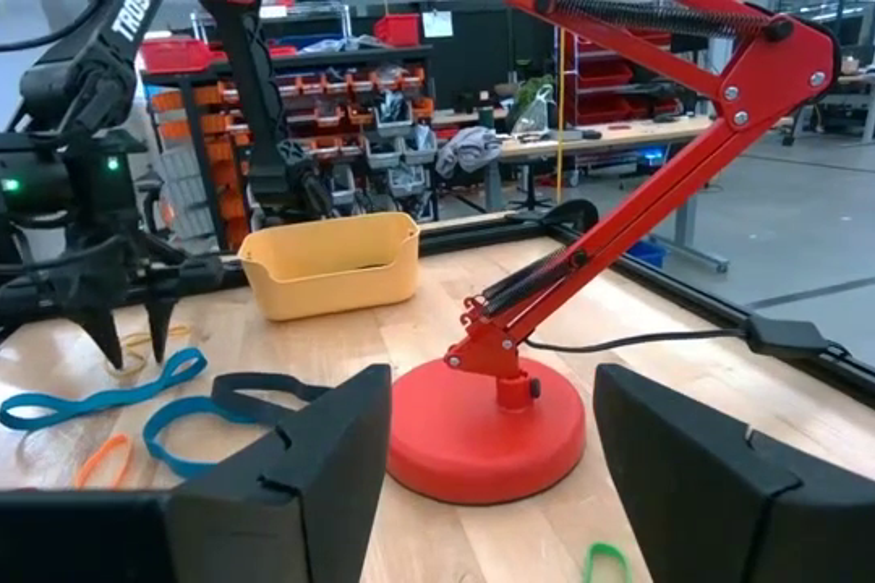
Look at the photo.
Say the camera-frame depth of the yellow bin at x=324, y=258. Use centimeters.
The depth is 69.2 cm.

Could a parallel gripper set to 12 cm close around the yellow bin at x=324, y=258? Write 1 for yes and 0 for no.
0

